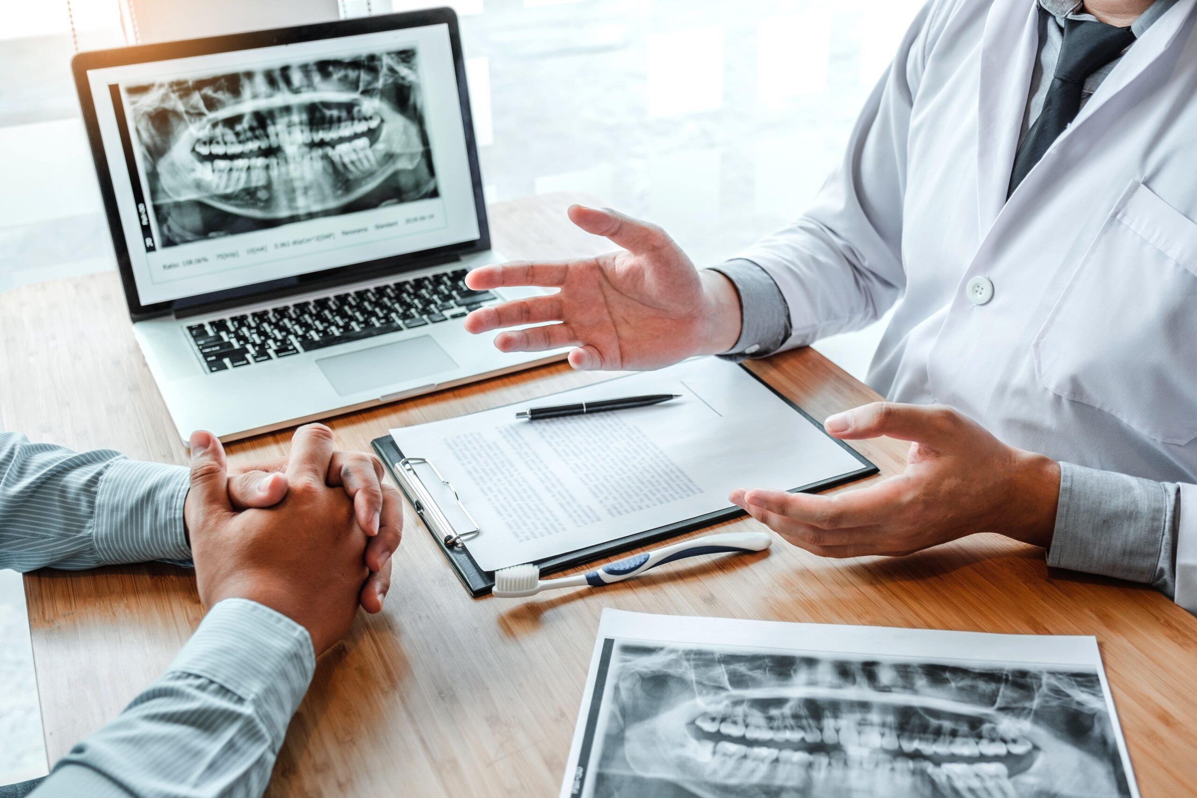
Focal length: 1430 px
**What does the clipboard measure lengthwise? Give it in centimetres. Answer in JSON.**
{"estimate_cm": 31}

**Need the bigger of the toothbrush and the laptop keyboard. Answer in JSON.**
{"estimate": "laptop keyboard"}

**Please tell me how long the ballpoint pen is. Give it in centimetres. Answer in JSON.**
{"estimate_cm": 13}

